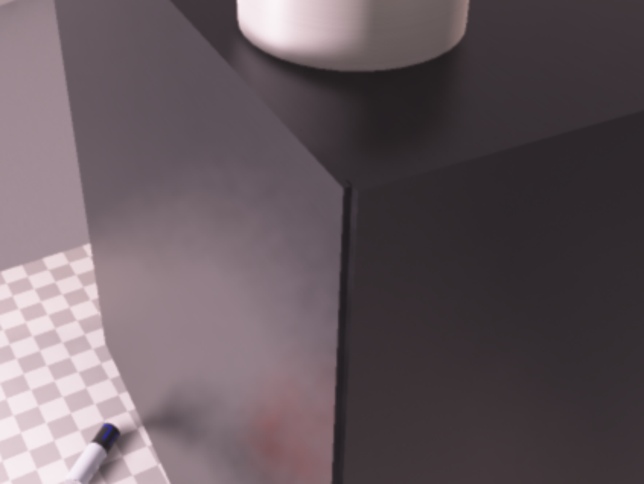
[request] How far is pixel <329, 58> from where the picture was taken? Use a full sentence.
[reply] The distance from the camera to pixel <329, 58> is 41 cm.
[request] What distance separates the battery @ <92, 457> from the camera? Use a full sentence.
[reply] The estimated depth of the battery @ <92, 457> from the camera is 83 cm.
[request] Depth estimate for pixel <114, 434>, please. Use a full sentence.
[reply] Pixel <114, 434> is at a depth of 86 cm.
